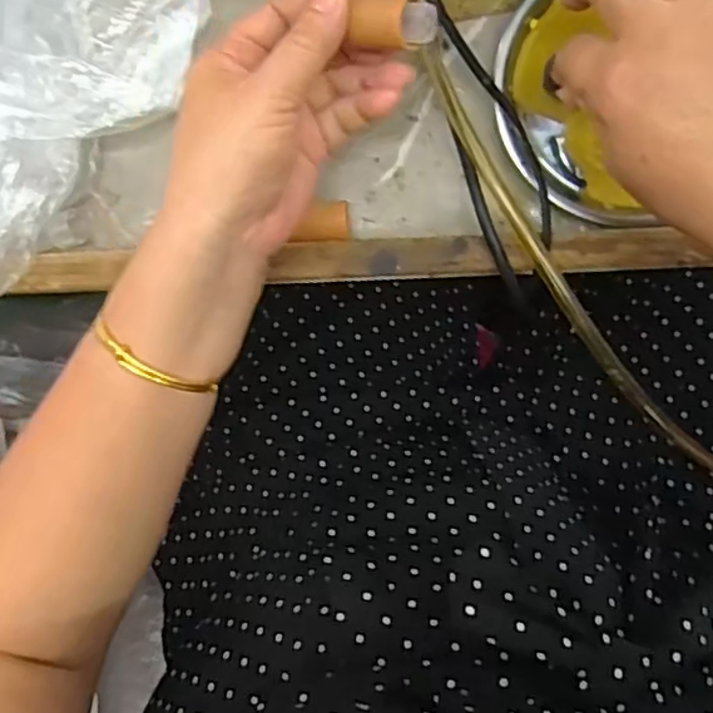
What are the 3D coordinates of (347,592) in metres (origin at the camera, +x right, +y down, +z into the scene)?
(-0.004, 0.099, 0.319)

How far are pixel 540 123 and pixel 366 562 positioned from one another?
232 mm

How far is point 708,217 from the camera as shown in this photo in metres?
0.274

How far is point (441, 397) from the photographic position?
19.07 inches

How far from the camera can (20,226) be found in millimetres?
349

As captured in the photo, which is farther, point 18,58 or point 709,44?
point 18,58

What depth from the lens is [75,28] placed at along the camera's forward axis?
1.230ft

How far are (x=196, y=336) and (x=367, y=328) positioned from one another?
208 mm

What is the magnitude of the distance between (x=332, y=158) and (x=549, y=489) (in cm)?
20.6

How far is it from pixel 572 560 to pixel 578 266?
137mm

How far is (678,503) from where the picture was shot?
44.1 cm

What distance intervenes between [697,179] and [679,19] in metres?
0.060

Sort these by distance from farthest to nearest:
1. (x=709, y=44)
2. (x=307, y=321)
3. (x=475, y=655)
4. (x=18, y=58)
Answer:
(x=307, y=321) > (x=18, y=58) > (x=475, y=655) > (x=709, y=44)

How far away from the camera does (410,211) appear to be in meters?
0.379

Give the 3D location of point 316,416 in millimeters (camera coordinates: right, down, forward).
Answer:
(-25, 36, 464)

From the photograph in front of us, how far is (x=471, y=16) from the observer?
36.4cm

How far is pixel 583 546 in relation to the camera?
345mm

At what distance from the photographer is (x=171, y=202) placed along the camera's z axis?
0.286m

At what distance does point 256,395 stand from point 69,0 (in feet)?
0.813

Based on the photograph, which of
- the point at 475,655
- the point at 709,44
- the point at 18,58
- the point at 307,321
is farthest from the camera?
the point at 307,321

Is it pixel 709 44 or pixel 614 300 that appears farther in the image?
pixel 614 300

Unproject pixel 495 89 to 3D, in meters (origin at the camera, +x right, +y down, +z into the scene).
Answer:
(0.067, -0.130, 0.352)
